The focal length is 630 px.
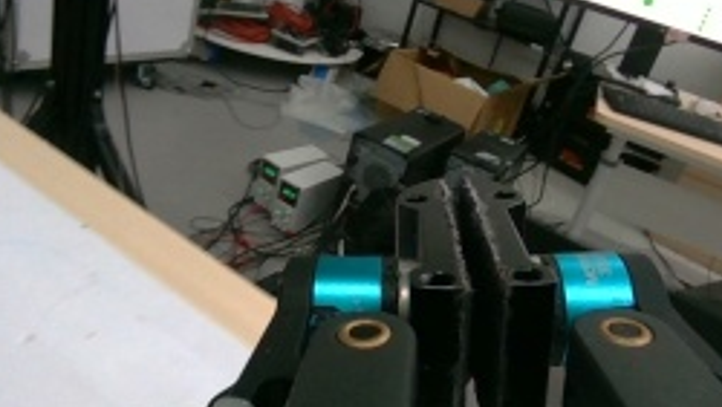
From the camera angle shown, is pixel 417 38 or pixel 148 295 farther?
pixel 417 38

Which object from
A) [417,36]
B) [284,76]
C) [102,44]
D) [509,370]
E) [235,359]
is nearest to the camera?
[509,370]

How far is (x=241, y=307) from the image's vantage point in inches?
18.43

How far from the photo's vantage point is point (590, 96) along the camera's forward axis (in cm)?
253.9

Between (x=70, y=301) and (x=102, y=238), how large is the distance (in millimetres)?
74

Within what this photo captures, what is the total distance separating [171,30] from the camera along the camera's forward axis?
2.35m

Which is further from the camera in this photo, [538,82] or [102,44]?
[538,82]

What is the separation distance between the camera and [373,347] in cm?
6.6

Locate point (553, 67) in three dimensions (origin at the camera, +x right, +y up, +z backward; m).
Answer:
(0.862, 0.608, -2.782)

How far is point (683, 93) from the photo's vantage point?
1.61 m

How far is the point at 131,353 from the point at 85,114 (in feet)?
3.70

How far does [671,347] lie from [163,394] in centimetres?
33.8

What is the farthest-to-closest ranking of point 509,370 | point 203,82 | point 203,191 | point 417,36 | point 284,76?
1. point 417,36
2. point 284,76
3. point 203,82
4. point 203,191
5. point 509,370

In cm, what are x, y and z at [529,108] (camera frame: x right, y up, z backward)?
(74.1, 41.6, -272.2)

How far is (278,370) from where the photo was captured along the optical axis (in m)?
0.07

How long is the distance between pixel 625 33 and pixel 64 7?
89.16 inches

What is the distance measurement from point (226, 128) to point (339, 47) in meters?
0.95

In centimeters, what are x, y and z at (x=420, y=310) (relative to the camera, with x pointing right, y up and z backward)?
(0.8, -1.3, -7.9)

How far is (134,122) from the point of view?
214.7cm

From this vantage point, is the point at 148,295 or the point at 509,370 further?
the point at 148,295

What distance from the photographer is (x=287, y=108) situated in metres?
2.58

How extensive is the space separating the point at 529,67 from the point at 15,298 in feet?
9.42

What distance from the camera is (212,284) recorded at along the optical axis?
48.2 cm
